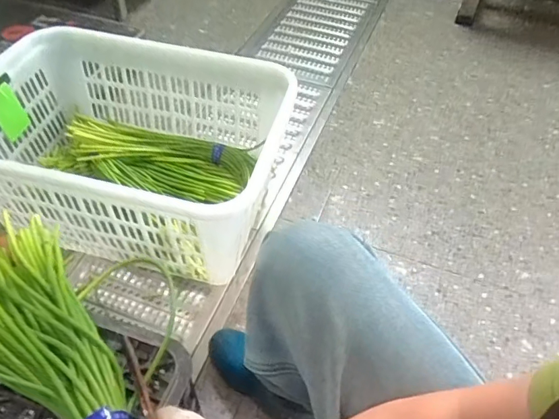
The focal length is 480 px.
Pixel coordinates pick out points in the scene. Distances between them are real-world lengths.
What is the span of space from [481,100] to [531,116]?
144 mm

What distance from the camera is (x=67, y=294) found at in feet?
1.854

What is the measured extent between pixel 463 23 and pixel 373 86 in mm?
487

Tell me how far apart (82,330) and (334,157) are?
0.797 meters

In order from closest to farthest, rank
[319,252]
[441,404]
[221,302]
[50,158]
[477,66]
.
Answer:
[441,404]
[319,252]
[221,302]
[50,158]
[477,66]

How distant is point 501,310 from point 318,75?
867mm

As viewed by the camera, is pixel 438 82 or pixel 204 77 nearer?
pixel 204 77

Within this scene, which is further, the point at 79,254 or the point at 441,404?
the point at 79,254

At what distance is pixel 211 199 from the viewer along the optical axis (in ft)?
3.340

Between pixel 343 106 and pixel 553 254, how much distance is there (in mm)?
641

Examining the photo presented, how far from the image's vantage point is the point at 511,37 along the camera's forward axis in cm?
165.6

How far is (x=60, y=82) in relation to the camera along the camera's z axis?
1.058m

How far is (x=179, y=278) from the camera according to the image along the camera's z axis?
0.934 metres

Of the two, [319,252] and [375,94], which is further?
[375,94]

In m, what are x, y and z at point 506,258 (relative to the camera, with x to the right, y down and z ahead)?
(0.478, 0.103, 1.005)

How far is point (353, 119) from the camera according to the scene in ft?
4.236

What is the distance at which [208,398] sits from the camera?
0.788 m

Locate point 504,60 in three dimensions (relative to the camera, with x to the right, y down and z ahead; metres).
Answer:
(0.713, -0.472, 1.512)

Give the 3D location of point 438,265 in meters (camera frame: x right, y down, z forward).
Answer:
(0.327, 0.116, 0.985)

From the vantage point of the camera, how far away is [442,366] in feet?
1.309

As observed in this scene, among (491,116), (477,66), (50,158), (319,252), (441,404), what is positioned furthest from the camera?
(477,66)

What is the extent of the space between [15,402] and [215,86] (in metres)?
0.715

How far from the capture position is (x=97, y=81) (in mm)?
1071
